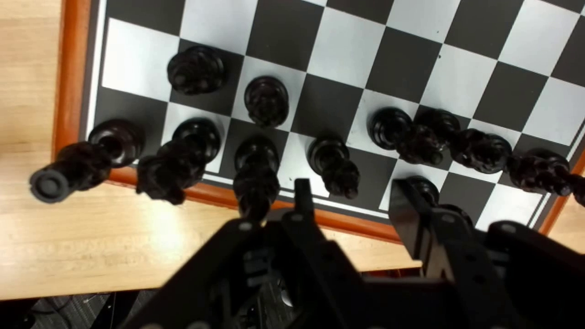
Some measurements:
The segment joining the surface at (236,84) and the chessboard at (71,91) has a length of 10cm.
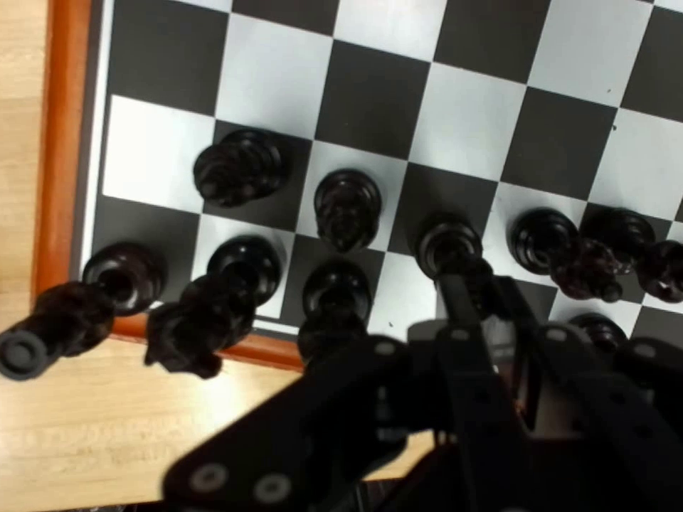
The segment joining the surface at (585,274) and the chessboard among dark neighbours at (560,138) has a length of 7cm.
